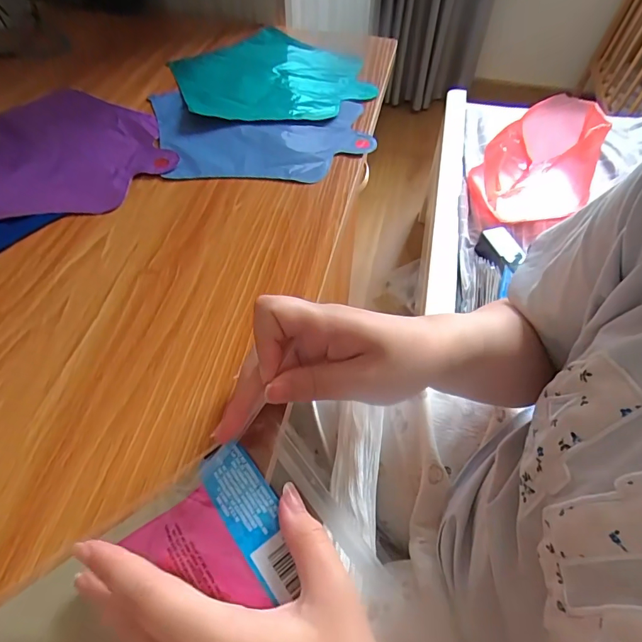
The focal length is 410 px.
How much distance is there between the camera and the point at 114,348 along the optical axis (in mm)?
300

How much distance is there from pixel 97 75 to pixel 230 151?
0.287 m

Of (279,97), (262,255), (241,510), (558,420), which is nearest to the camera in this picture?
(241,510)

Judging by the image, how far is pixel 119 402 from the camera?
274 millimetres

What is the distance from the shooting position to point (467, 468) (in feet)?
1.432

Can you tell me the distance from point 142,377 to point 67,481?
74mm

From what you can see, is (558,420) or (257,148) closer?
(558,420)

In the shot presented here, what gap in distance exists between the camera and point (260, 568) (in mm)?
209

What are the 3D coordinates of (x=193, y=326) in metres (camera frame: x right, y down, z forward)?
(-0.095, 0.004, 0.308)

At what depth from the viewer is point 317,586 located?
188 mm

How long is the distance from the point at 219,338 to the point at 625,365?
0.837 ft

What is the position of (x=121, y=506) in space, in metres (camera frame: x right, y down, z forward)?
(-0.116, 0.108, 0.240)

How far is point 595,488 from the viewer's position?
23.6cm

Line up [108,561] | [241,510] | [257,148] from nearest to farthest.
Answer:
[108,561] → [241,510] → [257,148]

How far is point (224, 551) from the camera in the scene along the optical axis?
0.218 metres

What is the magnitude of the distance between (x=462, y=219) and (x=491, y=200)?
0.242 feet

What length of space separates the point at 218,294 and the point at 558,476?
26.8 centimetres

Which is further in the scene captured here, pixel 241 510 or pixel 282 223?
pixel 282 223

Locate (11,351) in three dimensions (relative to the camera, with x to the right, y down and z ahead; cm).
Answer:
(-22.5, 2.2, 29.9)

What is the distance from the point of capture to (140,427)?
10.41 inches

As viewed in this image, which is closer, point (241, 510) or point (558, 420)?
point (241, 510)

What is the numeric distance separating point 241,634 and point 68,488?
14.4cm

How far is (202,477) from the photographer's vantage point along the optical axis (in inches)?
9.40
